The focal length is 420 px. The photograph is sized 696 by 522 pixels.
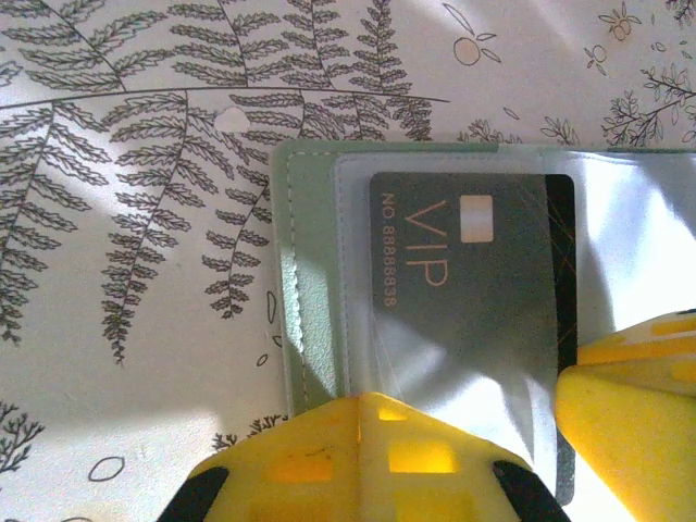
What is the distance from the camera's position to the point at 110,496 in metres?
0.082

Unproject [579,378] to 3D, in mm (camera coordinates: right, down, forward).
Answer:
(51, 27, 95)

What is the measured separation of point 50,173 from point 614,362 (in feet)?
0.408

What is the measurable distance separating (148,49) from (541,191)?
96 millimetres

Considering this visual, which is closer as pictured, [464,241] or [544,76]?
[464,241]

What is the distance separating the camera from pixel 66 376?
0.263 feet

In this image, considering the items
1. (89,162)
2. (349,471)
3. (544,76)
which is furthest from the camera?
(544,76)

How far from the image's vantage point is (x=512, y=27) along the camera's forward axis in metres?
0.122

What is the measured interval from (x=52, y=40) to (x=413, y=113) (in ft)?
0.259

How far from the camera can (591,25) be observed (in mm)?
133

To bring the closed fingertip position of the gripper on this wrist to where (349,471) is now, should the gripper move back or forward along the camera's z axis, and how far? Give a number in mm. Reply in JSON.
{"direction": "back", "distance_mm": 32}

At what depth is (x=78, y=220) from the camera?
81 mm

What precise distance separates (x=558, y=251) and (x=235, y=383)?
8.6 cm

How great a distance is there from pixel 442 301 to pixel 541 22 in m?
0.093

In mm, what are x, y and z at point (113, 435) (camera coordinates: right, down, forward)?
(-47, 34, 83)

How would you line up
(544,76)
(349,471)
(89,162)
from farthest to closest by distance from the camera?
(544,76)
(89,162)
(349,471)

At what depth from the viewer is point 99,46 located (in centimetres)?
8.3

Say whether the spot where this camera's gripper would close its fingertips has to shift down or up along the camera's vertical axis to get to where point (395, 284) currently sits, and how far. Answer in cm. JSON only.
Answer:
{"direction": "up", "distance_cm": 2.9}

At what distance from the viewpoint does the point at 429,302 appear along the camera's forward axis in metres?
0.097

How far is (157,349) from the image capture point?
86 mm

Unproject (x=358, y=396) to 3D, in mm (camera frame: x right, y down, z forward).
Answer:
(1, 28, 89)

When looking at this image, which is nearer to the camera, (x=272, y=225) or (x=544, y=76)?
(x=272, y=225)

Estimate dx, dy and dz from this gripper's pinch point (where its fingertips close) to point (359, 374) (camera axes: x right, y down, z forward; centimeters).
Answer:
(0.0, -0.9, 0.1)

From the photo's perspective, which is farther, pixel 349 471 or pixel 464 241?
pixel 464 241

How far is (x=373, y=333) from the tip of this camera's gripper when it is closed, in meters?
0.019

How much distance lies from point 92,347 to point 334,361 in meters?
0.048

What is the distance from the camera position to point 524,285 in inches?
4.13
